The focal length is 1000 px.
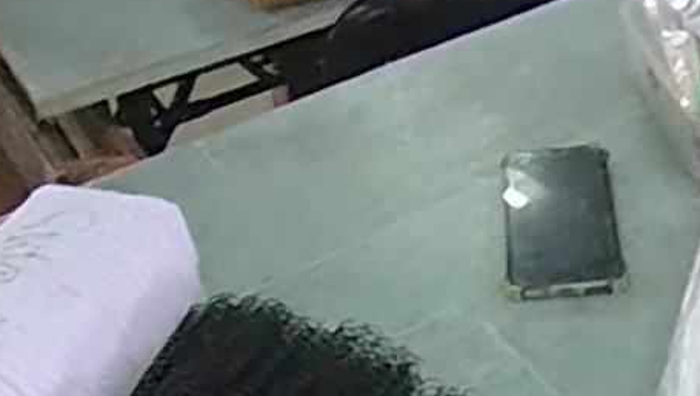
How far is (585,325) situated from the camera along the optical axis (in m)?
0.62

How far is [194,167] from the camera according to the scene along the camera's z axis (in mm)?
863

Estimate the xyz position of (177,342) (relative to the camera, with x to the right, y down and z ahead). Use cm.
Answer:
(-10.1, 8.5, 59.8)

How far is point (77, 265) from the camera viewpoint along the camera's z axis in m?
0.60

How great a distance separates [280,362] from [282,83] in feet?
3.26

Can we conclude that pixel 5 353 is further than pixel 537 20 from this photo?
No

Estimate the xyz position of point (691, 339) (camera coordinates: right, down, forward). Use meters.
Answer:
(0.176, 0.073, 0.503)

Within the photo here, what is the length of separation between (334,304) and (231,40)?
2.844 ft

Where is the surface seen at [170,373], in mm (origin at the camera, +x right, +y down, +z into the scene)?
(-100, 98, 571)

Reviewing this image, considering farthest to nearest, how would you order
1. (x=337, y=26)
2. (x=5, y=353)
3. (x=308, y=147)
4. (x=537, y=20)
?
(x=337, y=26) → (x=537, y=20) → (x=308, y=147) → (x=5, y=353)

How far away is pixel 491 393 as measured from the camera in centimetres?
58.7

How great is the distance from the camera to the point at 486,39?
1028 mm

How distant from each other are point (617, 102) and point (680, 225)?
8.55 inches

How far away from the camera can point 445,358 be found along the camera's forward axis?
2.006ft

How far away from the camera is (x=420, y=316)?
0.66 metres

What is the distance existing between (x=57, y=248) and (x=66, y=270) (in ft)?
0.07

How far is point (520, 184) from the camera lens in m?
0.76

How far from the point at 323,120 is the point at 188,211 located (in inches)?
6.49

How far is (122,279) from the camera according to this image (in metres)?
0.60

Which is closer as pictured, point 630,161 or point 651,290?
point 651,290

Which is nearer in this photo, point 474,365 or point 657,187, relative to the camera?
point 474,365

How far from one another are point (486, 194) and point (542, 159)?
0.06 m

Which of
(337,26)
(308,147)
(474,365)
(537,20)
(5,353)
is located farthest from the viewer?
(337,26)
